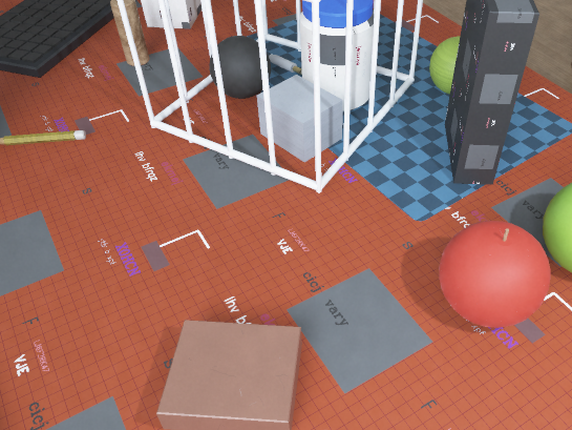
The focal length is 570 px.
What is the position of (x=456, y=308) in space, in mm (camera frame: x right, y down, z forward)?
(123, 68, 405)

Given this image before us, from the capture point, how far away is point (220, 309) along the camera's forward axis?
44.8 centimetres

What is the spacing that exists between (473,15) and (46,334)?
0.42m

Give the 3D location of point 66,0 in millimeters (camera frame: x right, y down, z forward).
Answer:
(-295, -290, 807)

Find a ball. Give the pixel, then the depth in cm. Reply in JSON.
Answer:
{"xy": [239, 66], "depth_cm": 60.2}

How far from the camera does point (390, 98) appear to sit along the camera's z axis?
619 mm

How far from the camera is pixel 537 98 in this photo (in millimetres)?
627

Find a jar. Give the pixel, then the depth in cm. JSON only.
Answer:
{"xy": [336, 43], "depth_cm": 56.0}

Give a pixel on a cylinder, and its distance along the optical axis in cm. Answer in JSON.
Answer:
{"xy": [135, 29], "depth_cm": 68.1}

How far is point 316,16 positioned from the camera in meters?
0.41

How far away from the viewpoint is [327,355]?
41.3 centimetres

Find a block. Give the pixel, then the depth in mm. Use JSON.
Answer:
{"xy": [300, 117], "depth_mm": 541}

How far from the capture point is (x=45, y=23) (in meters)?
0.76

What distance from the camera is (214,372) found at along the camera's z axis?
1.257ft

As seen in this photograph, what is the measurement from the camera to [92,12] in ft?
2.56
